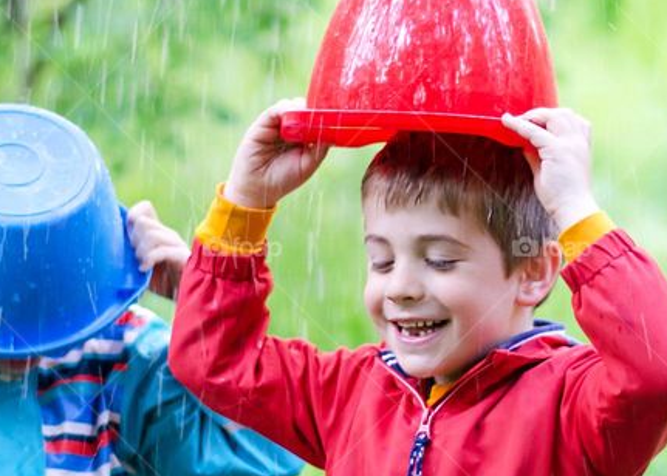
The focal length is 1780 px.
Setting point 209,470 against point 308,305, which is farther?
point 308,305

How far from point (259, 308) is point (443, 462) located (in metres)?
0.39

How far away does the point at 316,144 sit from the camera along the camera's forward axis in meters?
2.74

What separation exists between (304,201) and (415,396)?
3810 millimetres

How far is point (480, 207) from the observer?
2.63 m

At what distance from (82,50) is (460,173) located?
287 centimetres

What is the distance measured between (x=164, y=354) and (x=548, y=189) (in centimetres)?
83

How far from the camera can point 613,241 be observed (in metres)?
2.36

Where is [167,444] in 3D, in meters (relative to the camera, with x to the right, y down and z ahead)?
(-0.28, 0.35, 2.99)

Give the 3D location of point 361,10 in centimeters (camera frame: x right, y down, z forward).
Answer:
(4, -33, 263)

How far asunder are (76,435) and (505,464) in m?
0.77

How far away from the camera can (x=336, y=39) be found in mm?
2645

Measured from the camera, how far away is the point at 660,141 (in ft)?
32.4

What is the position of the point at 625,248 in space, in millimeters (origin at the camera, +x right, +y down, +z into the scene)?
(380, 14, 2353)

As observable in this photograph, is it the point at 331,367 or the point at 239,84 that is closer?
the point at 331,367

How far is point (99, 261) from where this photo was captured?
9.55 feet

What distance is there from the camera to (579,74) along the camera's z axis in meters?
10.2

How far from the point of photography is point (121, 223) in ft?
9.90

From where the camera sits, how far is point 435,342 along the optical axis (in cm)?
261

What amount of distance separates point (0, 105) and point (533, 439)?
1063mm

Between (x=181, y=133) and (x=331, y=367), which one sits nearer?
(x=331, y=367)
